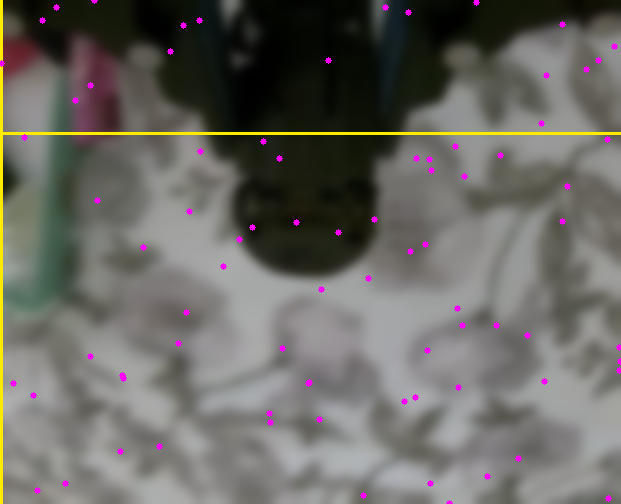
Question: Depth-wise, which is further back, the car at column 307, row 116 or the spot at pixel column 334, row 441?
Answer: the spot at pixel column 334, row 441

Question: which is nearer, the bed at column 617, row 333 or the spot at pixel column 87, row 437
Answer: the bed at column 617, row 333

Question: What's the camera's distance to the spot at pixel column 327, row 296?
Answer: approximately 227 millimeters

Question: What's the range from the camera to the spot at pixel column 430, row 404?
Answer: approximately 237 millimeters

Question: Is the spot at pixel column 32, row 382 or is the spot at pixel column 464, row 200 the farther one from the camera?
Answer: the spot at pixel column 32, row 382

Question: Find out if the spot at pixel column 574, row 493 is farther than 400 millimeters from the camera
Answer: no

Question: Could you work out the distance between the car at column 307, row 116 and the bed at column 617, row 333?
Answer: approximately 200 millimeters

